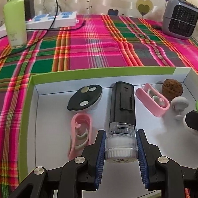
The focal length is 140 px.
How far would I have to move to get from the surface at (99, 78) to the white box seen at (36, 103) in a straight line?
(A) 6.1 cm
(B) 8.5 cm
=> B
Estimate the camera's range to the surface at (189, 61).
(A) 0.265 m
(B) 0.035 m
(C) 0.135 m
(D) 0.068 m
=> A
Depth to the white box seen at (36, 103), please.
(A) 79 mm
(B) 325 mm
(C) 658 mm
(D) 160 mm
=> D
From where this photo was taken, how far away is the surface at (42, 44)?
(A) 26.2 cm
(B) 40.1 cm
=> A
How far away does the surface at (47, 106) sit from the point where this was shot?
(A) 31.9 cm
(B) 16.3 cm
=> B
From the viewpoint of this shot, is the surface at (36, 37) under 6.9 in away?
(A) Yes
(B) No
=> B
